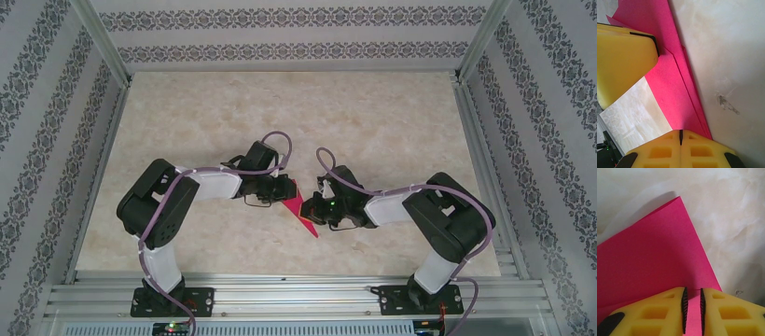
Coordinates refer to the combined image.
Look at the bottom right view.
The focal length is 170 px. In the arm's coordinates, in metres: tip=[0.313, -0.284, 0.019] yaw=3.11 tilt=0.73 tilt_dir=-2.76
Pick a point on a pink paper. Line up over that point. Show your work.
Pink paper: pixel (643, 257)
Going straight down, the gripper lands at: (691, 293)
Gap right in the image ≈ -0.027 m
Gap up in the image ≈ 0.026 m
Image right, in the arm's axes = (cos(yaw), sin(yaw)) = (cos(3.11), sin(3.11)) = (-1.000, 0.032)
Image up, in the arm's axes = (-sin(yaw), cos(yaw)) = (-0.032, -1.000)
Move = gap right × image right + gap up × image up = -0.027 × (-1.000, 0.032) + 0.026 × (-0.032, -1.000) = (0.026, -0.027) m
Target = tip + move = (0.313, -0.284) + (0.026, -0.027) = (0.339, -0.311) m
Distance to move = √(0.026² + (-0.027)²) = 0.037 m
Lined up already (within 0.02 m)? 0.037 ≥ 0.02, so no
